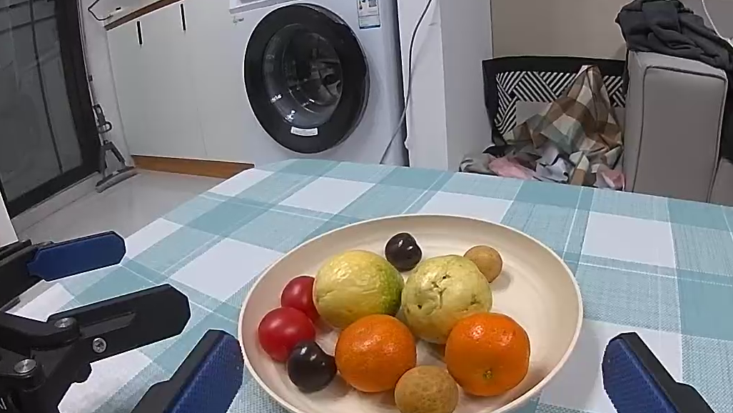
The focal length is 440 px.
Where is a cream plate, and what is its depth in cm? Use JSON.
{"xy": [535, 288], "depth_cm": 27.0}
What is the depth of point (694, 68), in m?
0.716
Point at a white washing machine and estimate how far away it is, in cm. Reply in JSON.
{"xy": [313, 20], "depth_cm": 116.2}
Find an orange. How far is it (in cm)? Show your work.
Location: (376, 352)
Endpoints: (346, 381), (403, 323)
Apparent size = sqrt((403 - 346)^2 + (381 - 323)^2) = 81 px
Actual size: about 3.9 cm
Distance = focal length * actual size / apparent size = 440 * 3.9 / 81 = 21.2 cm
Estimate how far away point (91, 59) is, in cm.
173.7
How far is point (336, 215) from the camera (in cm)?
40.7
